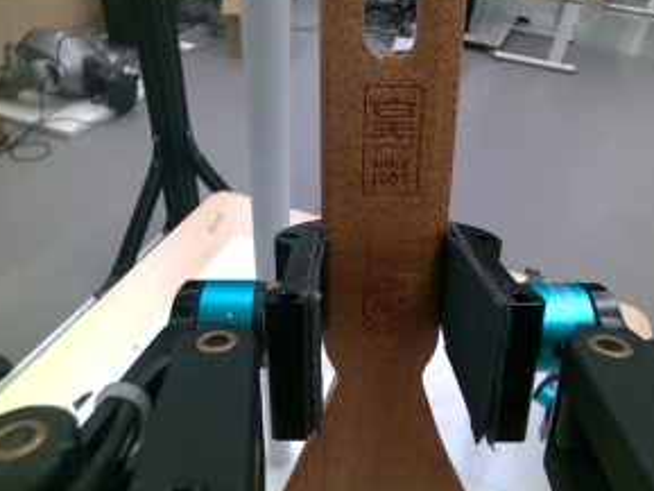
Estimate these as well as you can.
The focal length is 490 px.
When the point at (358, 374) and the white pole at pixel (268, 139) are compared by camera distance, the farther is the white pole at pixel (268, 139).
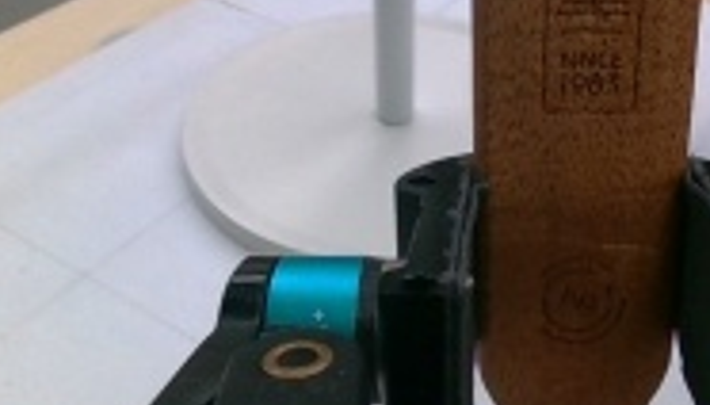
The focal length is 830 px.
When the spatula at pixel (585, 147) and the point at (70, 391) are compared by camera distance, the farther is the point at (70, 391).
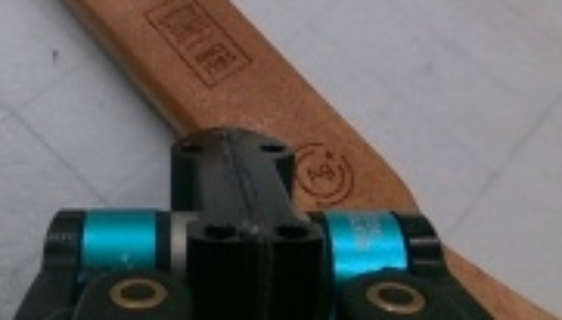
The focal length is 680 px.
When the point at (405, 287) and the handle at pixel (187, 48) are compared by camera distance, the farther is the handle at pixel (187, 48).
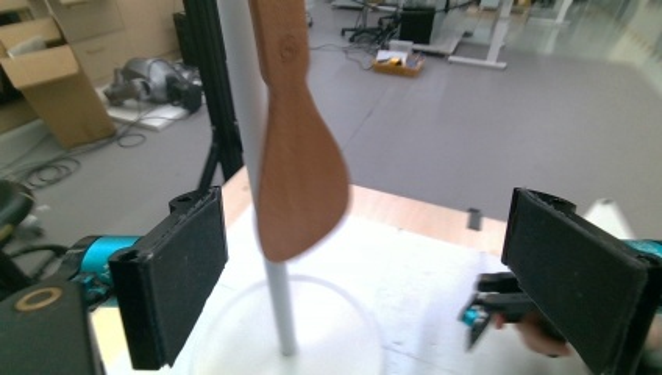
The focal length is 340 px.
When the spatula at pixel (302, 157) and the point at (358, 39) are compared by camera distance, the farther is the point at (358, 39).
